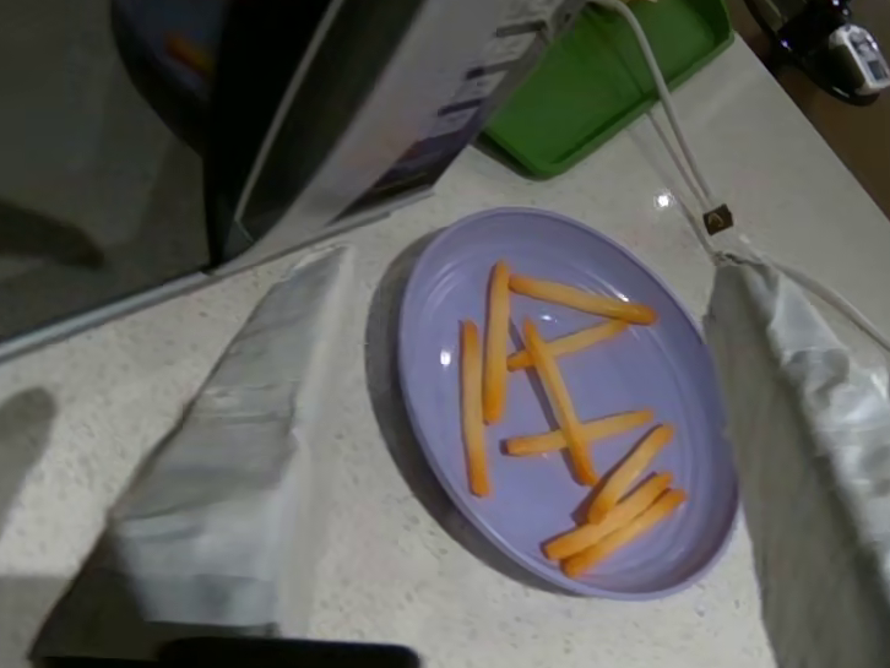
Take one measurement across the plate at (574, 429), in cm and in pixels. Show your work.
True size ≈ 19.6 cm
Endpoints: (501, 210), (630, 598)
Size in pixels = √((630 − 501)² + (598 − 210)²) = 409 px
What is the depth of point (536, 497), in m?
0.353
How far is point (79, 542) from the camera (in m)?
0.250
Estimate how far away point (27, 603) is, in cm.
23.6
